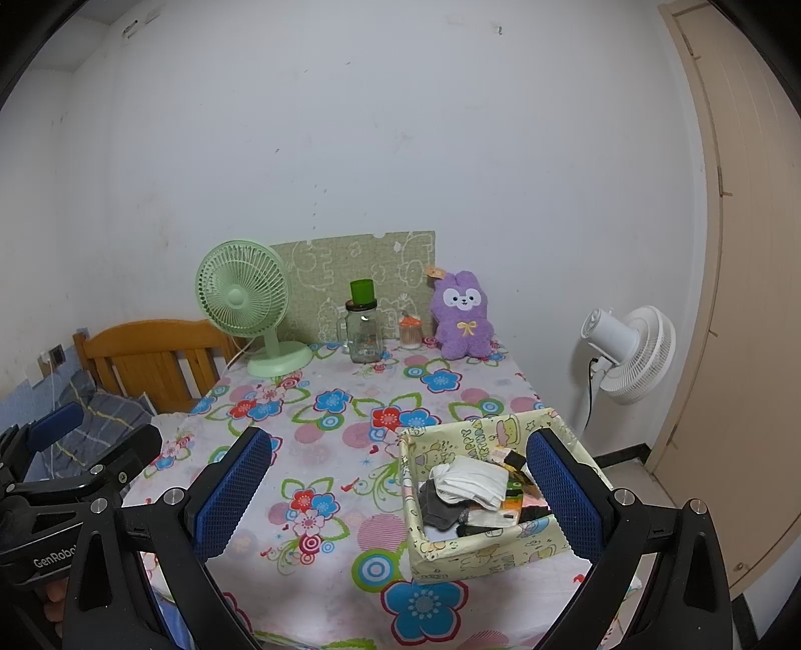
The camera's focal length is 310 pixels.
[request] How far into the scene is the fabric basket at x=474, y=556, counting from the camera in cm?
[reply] 20.7 centimeters.
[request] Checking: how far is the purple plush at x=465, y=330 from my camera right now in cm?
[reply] 68.1 centimeters.
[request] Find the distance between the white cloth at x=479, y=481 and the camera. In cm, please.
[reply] 26.3 centimeters.
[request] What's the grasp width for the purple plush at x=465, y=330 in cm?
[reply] 12.0 centimeters.
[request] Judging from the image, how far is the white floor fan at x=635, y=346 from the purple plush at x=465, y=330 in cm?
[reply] 47.4 centimeters.
